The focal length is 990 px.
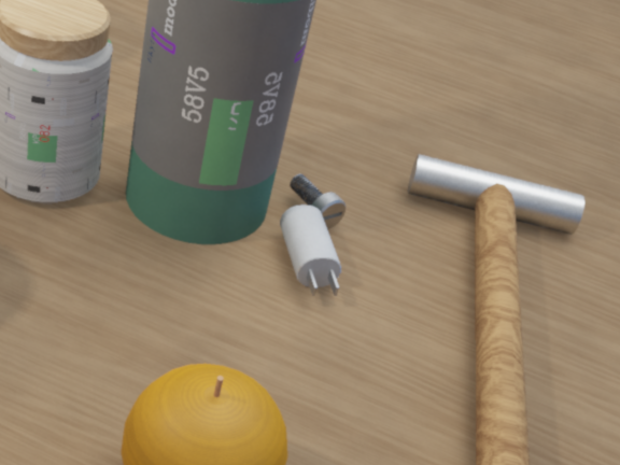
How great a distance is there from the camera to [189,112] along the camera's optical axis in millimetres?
521

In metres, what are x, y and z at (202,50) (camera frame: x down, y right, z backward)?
(-0.092, -0.054, -0.498)

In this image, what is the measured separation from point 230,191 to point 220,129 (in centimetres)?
4.3

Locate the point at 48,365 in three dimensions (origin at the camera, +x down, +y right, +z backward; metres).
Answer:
(0.065, -0.128, -0.479)

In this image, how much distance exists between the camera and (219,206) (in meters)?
0.560

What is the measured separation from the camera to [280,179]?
644 millimetres

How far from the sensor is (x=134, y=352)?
498mm

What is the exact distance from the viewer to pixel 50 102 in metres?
0.525

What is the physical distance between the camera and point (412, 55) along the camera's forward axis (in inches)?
32.37

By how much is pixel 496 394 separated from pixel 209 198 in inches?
7.40

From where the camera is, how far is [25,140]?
1.769 feet

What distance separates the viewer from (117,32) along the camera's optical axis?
750 millimetres

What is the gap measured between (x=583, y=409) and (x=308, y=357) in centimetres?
15.0

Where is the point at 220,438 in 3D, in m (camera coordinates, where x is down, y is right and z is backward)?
(0.081, -0.035, -0.389)

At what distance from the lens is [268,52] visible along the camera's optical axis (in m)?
0.505
